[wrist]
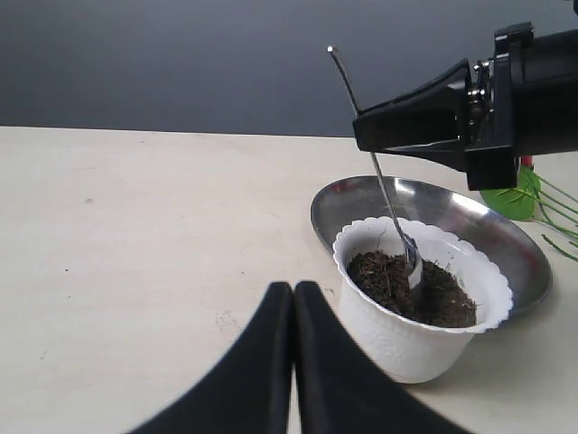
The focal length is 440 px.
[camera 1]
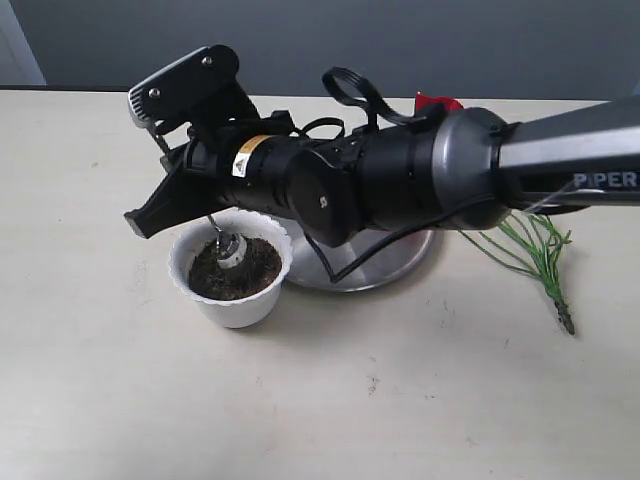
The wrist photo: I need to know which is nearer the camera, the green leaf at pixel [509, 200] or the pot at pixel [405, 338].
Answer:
the pot
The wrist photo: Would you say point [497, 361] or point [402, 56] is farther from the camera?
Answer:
point [402, 56]
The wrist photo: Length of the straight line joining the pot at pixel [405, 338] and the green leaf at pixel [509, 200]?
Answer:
roughly 37.5 cm
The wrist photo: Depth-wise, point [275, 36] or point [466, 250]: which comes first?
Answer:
point [466, 250]
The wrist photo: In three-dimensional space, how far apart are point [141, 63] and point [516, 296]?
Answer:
roughly 76.7 cm
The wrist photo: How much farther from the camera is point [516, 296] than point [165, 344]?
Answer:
roughly 9.7 cm
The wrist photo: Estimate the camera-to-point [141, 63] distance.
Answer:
roughly 88.3 cm
